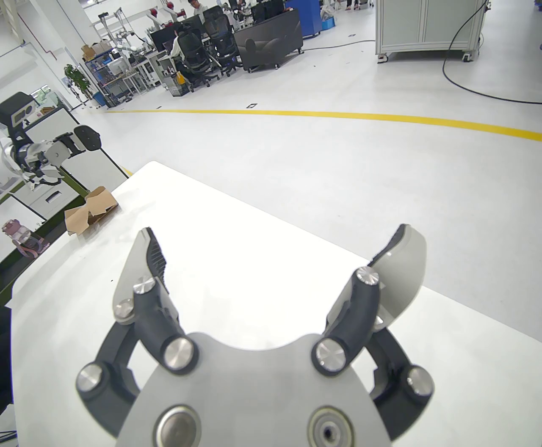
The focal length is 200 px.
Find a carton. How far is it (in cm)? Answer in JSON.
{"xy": [100, 202], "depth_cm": 56.9}
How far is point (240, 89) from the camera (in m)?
3.000
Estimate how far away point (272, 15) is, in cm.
272.7
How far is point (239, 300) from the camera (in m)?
0.308
